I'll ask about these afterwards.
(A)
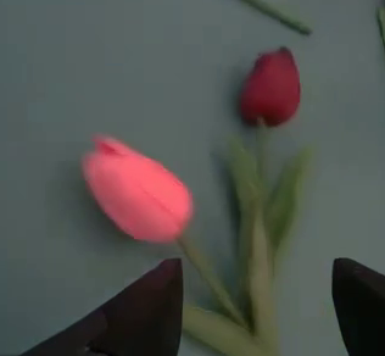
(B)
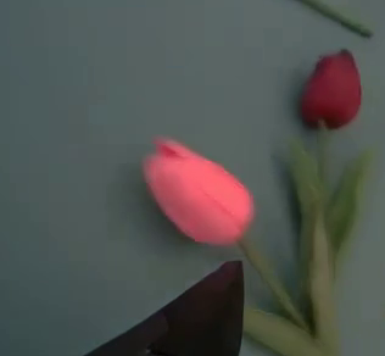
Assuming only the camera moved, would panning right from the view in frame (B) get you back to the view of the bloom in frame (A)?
yes
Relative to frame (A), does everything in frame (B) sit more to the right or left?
right
